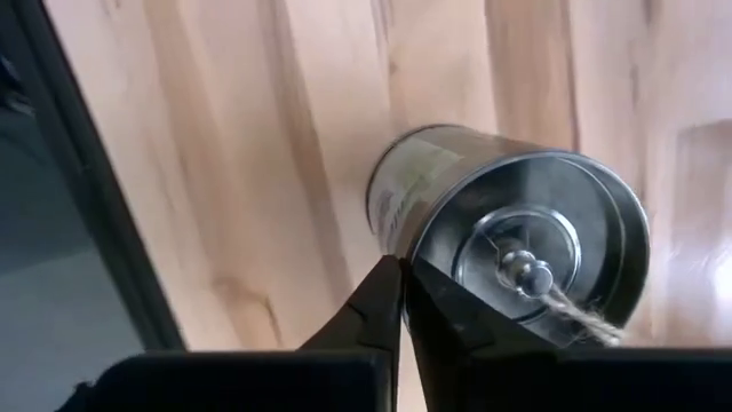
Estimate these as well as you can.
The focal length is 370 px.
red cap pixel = Can't see any red cap.
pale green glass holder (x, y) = Not found.
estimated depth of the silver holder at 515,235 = 110 millimeters.
